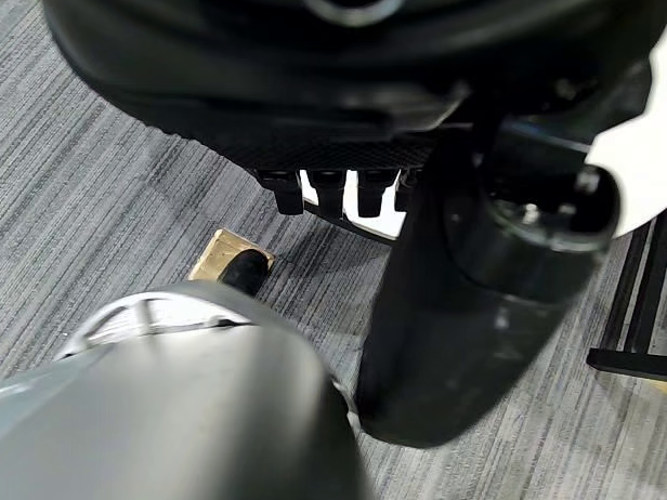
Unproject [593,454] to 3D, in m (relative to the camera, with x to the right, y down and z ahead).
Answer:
(0.546, 0.428, 0.636)

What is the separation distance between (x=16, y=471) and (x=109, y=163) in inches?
25.52

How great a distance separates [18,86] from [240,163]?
2.616ft

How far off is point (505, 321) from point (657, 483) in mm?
1035

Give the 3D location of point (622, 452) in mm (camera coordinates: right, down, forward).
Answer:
(619, 435, 644)

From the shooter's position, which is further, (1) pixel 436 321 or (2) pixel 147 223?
(2) pixel 147 223

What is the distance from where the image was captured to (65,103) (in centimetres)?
61.9

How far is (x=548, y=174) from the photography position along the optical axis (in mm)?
48

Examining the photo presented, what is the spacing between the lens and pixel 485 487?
59.6cm

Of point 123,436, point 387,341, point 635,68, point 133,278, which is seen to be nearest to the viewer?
point 635,68

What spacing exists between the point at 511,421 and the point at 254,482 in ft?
2.362

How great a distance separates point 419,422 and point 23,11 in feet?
3.110

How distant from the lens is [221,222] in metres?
0.608

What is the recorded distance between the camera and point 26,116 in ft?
1.996

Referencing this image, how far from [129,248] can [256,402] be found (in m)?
0.579

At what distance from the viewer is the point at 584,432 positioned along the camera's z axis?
641 mm

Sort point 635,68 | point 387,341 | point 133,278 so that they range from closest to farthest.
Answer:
point 635,68 → point 387,341 → point 133,278

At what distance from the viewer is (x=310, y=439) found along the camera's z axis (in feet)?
0.338

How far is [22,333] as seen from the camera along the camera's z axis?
55.6 centimetres

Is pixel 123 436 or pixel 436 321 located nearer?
pixel 436 321

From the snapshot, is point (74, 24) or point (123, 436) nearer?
point (74, 24)

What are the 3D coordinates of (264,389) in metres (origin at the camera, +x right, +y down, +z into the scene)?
(-0.024, 0.049, 0.116)

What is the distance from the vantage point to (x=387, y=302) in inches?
2.53
